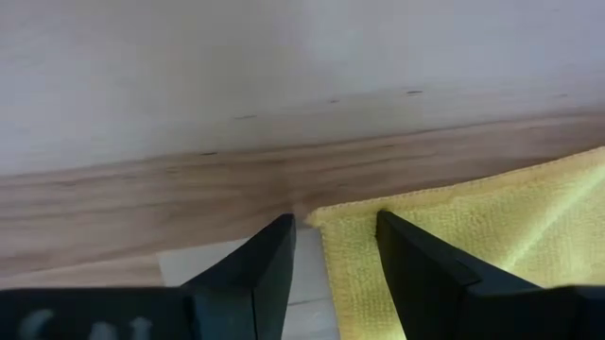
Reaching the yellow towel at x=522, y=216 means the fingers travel seven centimetres to the right, zero centimetres up and zero centimetres forward.
